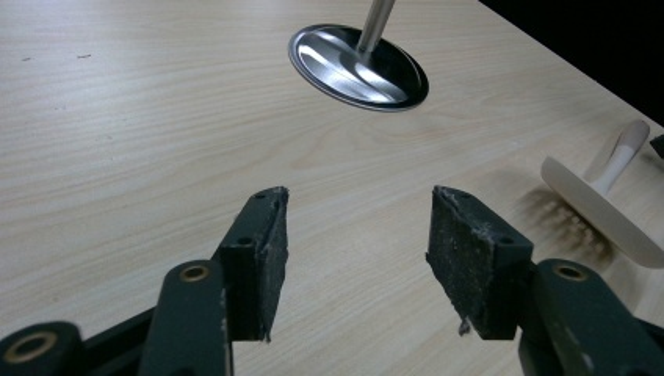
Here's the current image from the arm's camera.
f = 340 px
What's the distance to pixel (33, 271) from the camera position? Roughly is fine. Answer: Pixel (33, 271) sits about 15 centimeters away.
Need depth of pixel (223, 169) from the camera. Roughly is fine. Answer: The camera is 22 centimeters from pixel (223, 169).
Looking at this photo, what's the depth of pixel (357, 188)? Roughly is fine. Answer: Depth: 24 centimeters.
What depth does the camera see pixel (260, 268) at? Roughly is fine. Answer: 7 centimeters from the camera.
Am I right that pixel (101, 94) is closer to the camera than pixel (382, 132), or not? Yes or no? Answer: Yes.
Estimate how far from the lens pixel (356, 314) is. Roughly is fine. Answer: It's about 18 centimeters away.
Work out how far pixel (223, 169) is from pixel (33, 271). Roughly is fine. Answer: About 10 centimeters, straight-line.
